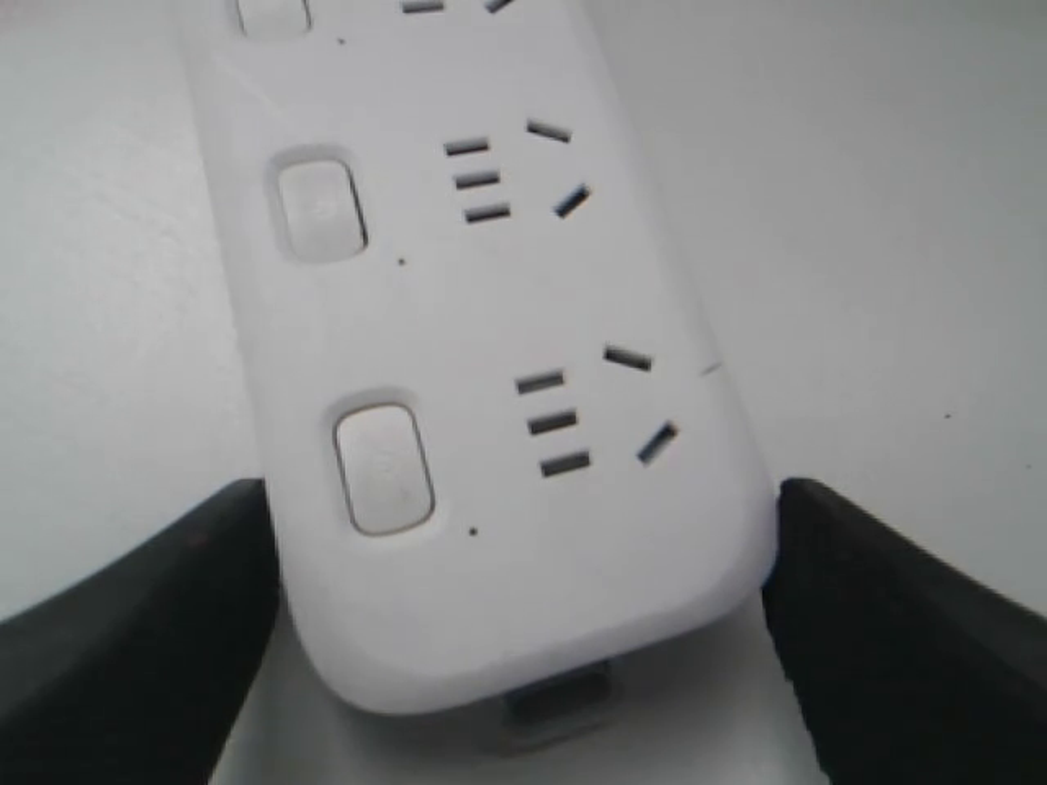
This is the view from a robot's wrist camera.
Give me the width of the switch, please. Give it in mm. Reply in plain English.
Somewhere near 10 millimeters.
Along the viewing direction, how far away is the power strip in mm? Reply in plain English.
It's about 108 millimeters away.
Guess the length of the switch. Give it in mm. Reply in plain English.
About 16 millimeters, I think.
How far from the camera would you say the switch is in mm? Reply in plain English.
Close to 99 millimeters.
